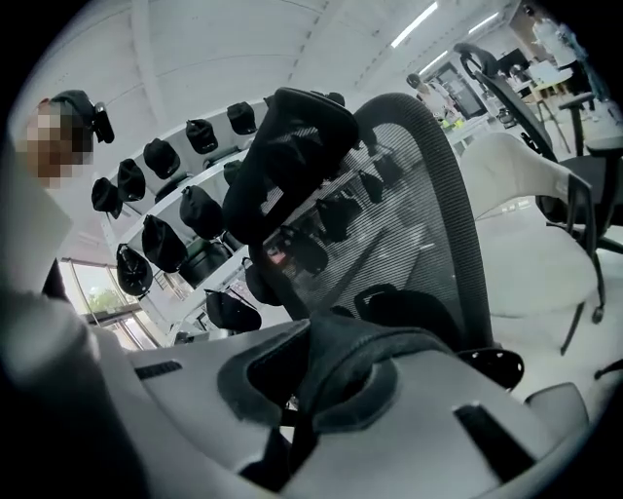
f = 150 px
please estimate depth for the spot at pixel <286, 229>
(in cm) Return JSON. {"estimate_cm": 34.3}
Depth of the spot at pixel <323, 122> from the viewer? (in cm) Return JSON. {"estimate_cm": 16.3}
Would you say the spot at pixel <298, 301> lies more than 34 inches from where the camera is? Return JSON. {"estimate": false}
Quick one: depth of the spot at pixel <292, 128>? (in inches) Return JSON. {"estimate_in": 7.5}
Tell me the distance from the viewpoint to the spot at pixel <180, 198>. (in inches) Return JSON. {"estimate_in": 20.3}
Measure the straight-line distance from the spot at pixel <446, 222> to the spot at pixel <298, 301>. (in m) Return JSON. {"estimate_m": 0.364}
